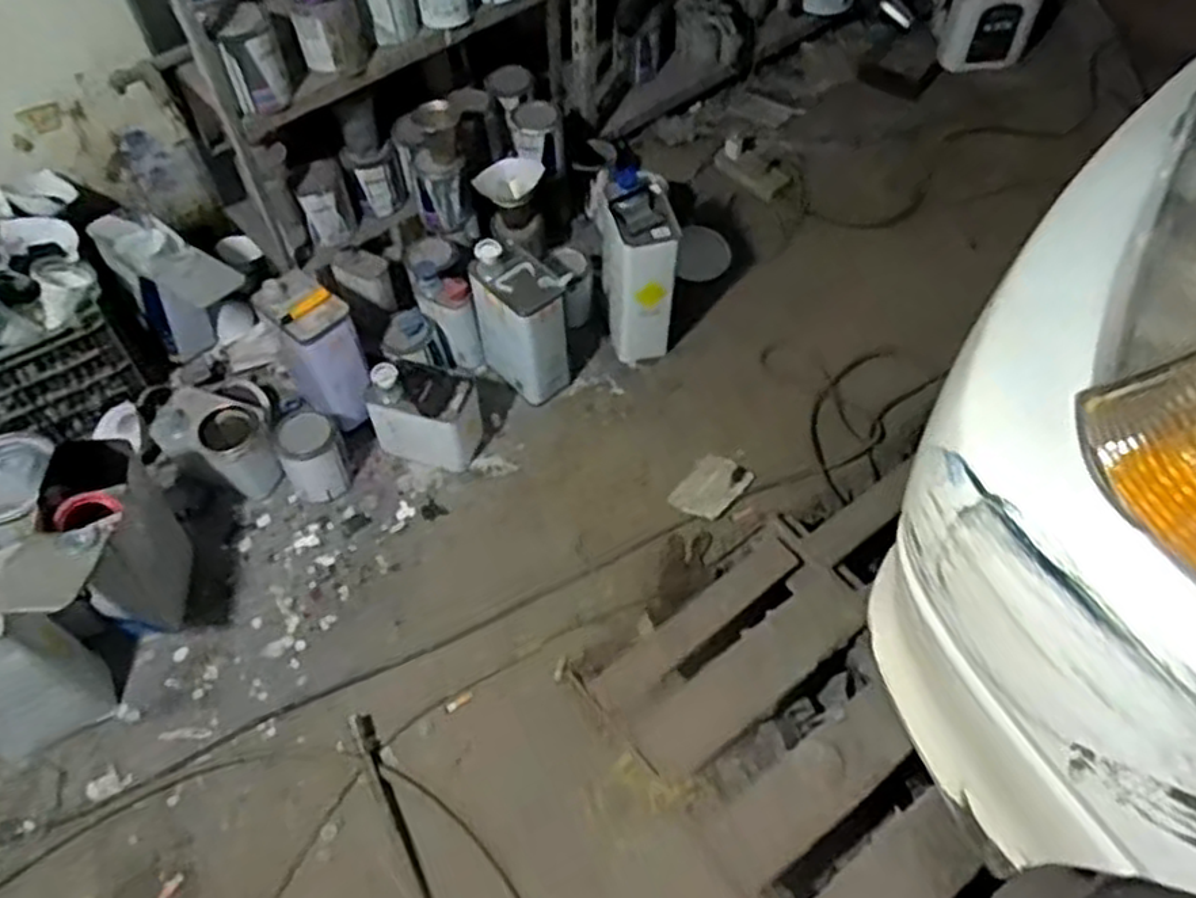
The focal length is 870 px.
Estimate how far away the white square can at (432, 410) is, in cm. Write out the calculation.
Edges: (368, 416), (483, 416)
True size ≈ 20.8 cm
Size in pixels = 483 - 368 = 115 px
Depth = focal length * true size / size in pixels = 870 * 20.8 / 115 = 157.4 cm
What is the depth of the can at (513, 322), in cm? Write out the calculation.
Edges: (517, 247), (524, 400)
True size ≈ 28.3 cm
Size in pixels = sqrt((524 - 517)^2 + (400 - 247)^2) = 153 px
Depth = focal length * true size / size in pixels = 870 * 28.3 / 153 = 160.9 cm
